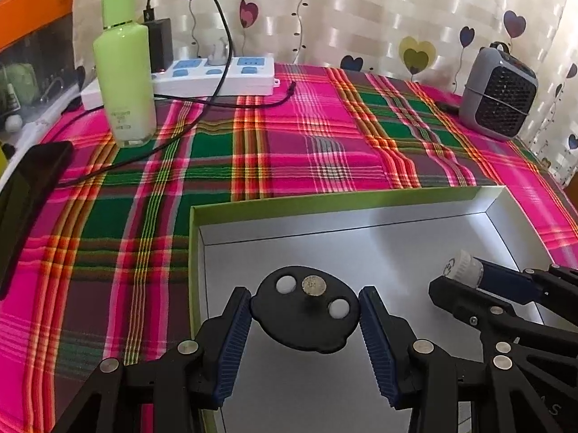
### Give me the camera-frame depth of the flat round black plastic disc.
104 mm

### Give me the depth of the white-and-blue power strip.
264 mm

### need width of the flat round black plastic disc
42 mm

